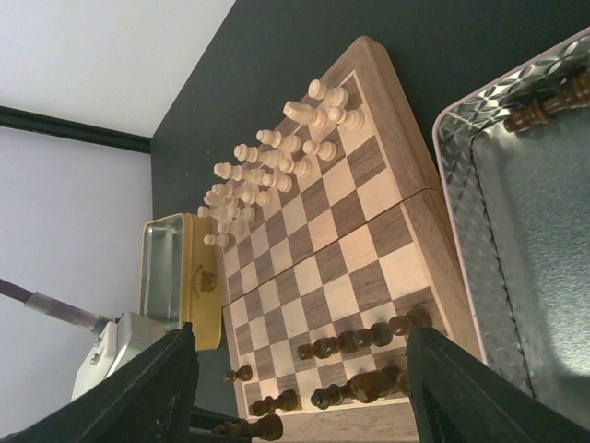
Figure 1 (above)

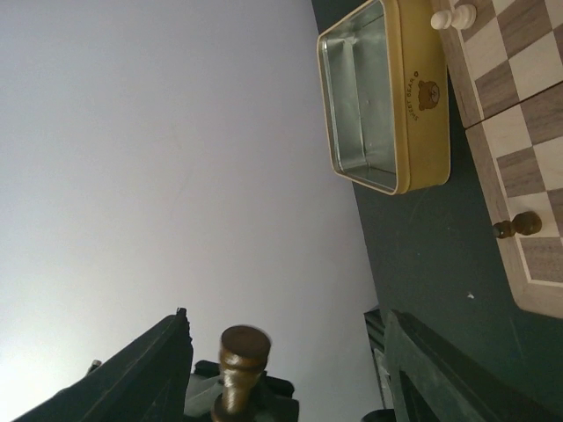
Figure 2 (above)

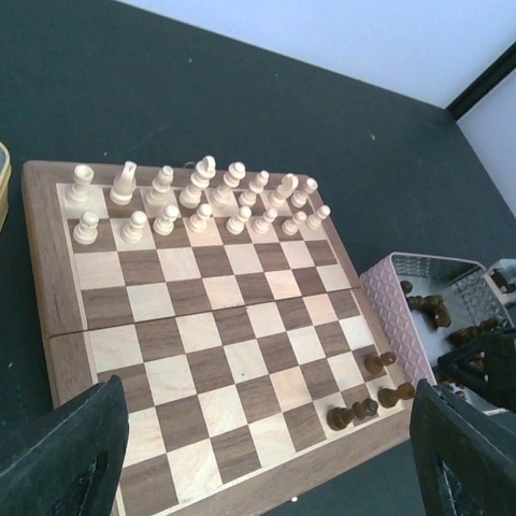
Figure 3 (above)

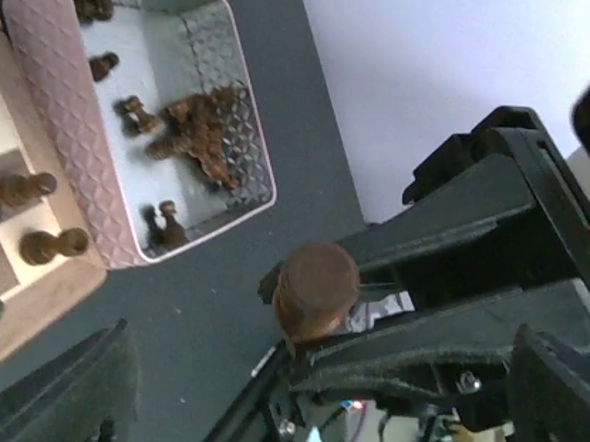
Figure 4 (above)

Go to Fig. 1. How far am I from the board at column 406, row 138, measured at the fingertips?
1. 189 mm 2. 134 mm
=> 1
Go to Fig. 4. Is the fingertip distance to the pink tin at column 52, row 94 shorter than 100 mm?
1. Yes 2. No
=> 2
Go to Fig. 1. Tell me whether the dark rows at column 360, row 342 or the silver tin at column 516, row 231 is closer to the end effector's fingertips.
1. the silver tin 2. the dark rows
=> 2
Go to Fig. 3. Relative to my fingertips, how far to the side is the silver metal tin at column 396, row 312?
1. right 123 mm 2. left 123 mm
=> 1
